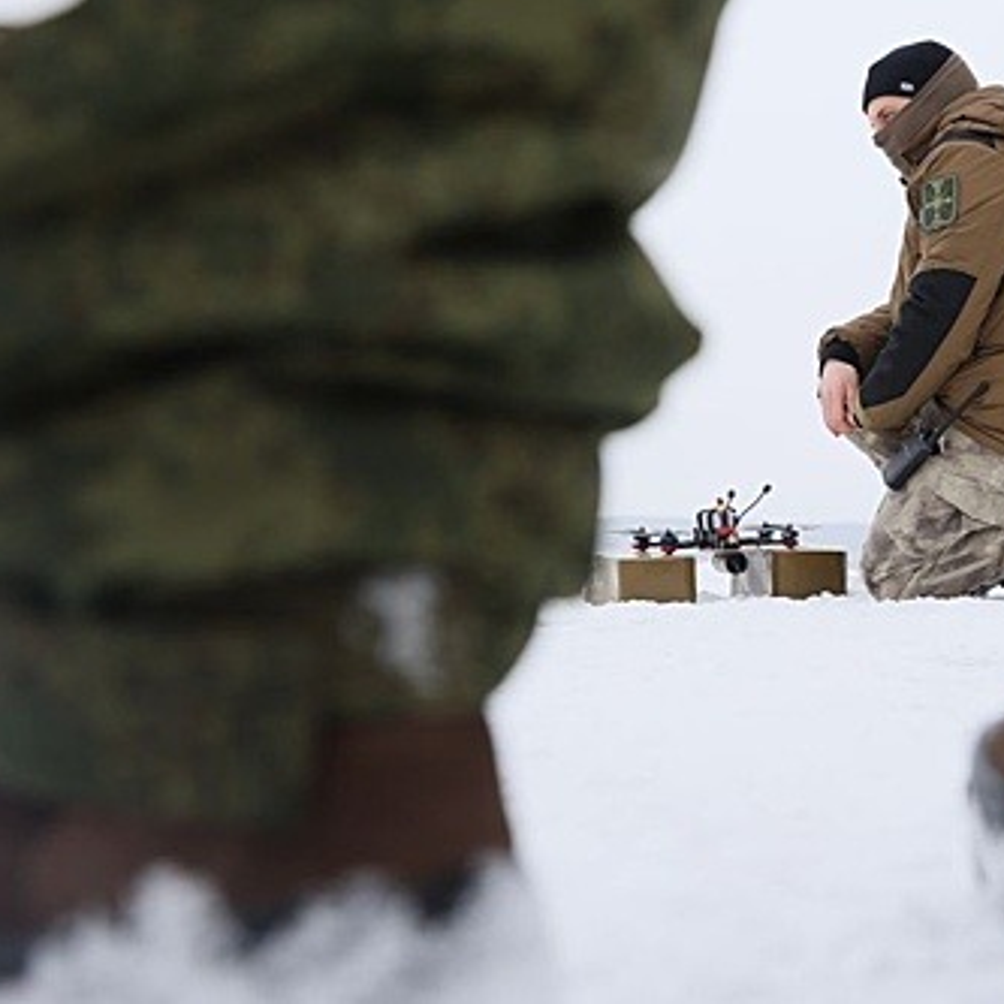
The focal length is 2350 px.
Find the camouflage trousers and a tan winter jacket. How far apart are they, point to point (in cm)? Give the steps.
Camouflage trousers: pixel (972, 520), depth ≈ 482.9 cm
Tan winter jacket: pixel (999, 290), depth ≈ 478.4 cm
Gap in the image plane ≈ 47.0 cm
Depth gap = 482.9 - 478.4 = 4.5 cm
Straight-line distance = sqrt(gap in the image plane^2 + depth gap^2) = sqrt(47.0^2 + 4.5^2) = 47.2 cm
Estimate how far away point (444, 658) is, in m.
2.296
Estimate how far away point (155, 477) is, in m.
2.243
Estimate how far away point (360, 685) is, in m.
2.284
